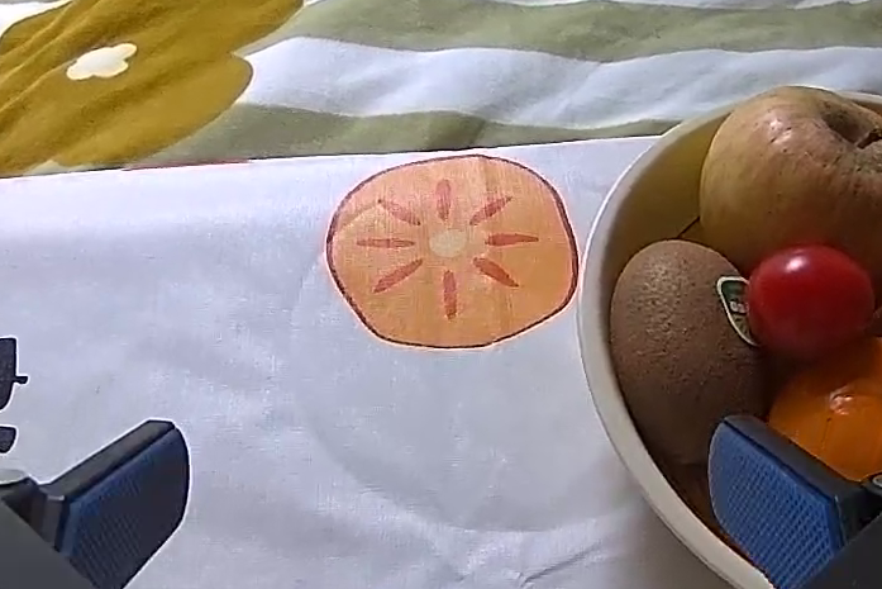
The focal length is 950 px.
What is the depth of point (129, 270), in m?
0.30
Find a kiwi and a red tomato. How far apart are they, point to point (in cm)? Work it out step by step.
Kiwi: at (686, 366), depth ≈ 23.2 cm
Red tomato: at (813, 303), depth ≈ 22.2 cm
Difference across the image ≈ 3.5 cm
Depth difference = 23.2 − 22.2 = 1.0 cm
Total distance = √(difference across the image² + depth difference²) = √(3.5² + 1.0²) = 3.6 cm
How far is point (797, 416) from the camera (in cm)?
22.1
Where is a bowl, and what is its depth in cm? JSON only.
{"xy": [651, 205], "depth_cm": 28.5}
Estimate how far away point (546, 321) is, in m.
0.29
